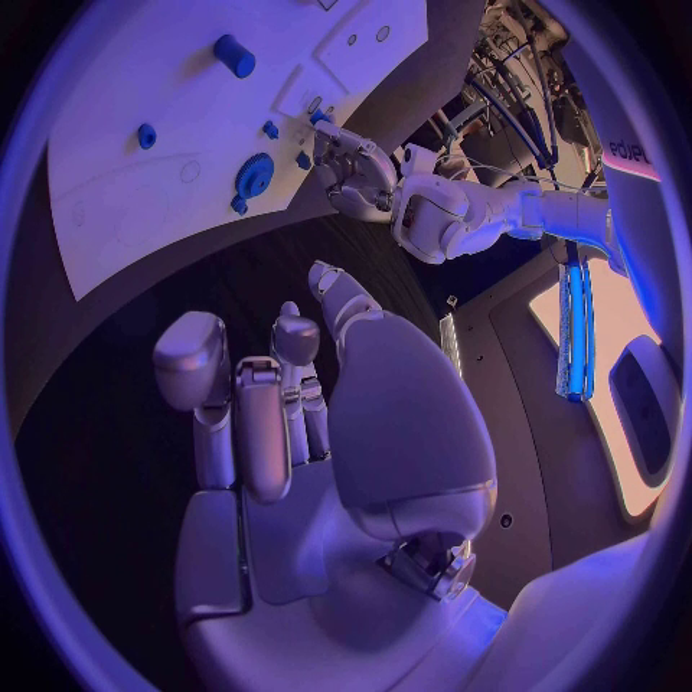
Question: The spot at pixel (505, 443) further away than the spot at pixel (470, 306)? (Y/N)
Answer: N

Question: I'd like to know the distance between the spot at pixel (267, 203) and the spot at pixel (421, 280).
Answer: Roughly 2.77 m

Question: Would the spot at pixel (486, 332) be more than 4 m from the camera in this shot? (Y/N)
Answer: N

